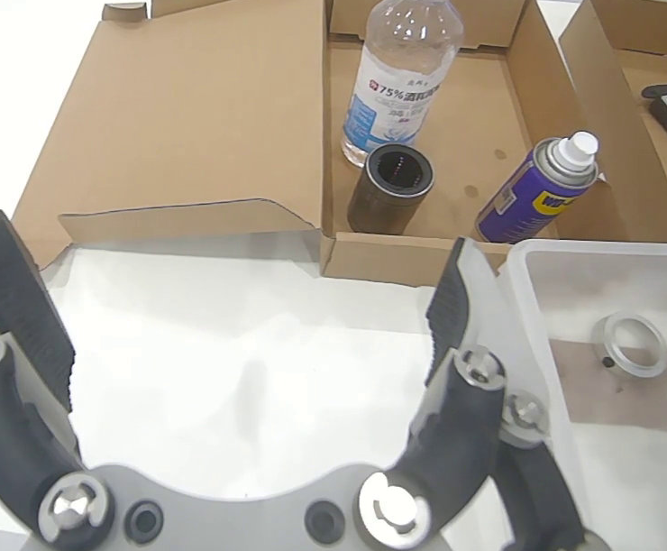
How far does the spot at pixel (93, 70) lie from the point of view of this shot in cm?
40 centimeters

Where along the depth axis is the spot at pixel (239, 244), counting from the camera in cm?
36 centimeters

Work out how far the spot at pixel (292, 165) is from the camera's viewpoint. I need it in cm.
32 centimeters

Tell me the distance between the camera and the spot at pixel (275, 255). I need it in cm.
36 centimeters

depth of the spot at pixel (323, 319)
I need it in cm.
35 centimeters

Quick one: depth of the spot at pixel (205, 279) in cm?
34 centimeters

How far off is the spot at pixel (627, 359) from whoever took this picture in cm?
36 centimeters

If I drew a straight line from the spot at pixel (275, 255) to the spot at pixel (93, 70), how long would it be in cm?
29 centimeters

